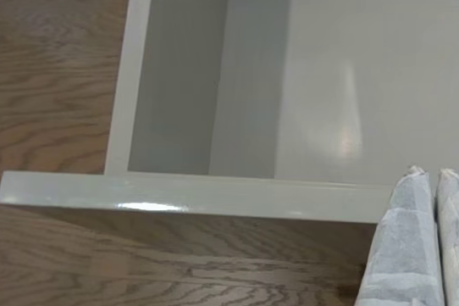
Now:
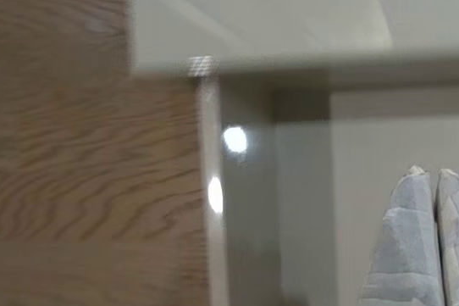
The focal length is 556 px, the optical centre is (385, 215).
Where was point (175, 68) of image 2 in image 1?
out of view
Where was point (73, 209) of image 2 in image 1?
out of view
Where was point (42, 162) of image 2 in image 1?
out of view
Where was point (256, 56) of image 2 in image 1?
out of view
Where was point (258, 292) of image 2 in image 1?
[180, 113]
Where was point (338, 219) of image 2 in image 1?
[286, 81]
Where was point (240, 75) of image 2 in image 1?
out of view
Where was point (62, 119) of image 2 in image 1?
out of view
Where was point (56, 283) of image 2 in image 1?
out of view
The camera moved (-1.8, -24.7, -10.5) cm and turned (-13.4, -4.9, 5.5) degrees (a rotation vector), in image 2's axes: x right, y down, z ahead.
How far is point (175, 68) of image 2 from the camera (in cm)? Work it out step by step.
Same point in image 1: out of view, so can't triangulate
Depth ≈ 38.8 cm
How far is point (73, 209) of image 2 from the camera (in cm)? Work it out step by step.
Same point in image 1: out of view, so can't triangulate
Depth ≈ 105.4 cm
